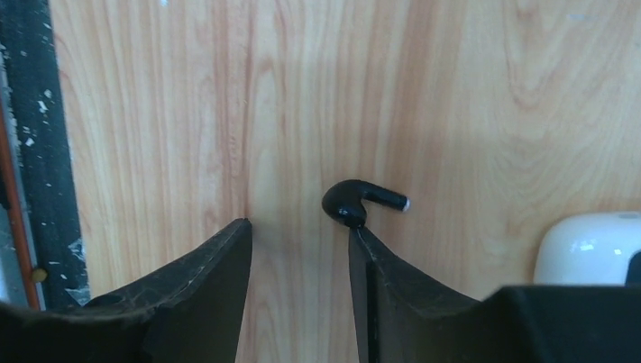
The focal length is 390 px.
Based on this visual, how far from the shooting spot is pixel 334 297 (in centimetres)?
16.1

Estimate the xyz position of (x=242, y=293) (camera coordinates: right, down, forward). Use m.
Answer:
(-0.026, 0.038, 0.129)

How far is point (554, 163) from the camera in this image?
14.2 centimetres

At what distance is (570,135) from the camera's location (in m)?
0.139

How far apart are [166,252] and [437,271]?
4.35 inches

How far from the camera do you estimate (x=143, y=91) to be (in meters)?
0.137

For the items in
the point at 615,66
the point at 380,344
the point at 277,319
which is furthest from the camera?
the point at 277,319

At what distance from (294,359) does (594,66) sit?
0.535ft

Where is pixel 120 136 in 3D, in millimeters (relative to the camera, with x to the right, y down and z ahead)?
(-75, -17, 142)

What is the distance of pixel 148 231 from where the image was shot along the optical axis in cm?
15.3

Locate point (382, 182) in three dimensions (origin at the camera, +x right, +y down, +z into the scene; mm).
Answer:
(23, 0, 146)

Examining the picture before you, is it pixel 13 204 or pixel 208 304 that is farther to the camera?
pixel 13 204

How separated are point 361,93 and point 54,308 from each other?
0.183 metres

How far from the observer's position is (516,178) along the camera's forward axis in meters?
0.144

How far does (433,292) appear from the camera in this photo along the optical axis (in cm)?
8.0

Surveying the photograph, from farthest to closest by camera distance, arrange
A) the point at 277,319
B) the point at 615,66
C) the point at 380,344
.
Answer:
1. the point at 277,319
2. the point at 615,66
3. the point at 380,344

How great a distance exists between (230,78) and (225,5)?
0.024 metres

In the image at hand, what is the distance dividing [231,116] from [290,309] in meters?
0.084

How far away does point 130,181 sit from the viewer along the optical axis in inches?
5.80

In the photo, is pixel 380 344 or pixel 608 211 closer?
pixel 380 344

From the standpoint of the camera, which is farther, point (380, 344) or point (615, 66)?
point (615, 66)

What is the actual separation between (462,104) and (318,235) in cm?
7.2

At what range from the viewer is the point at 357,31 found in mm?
130
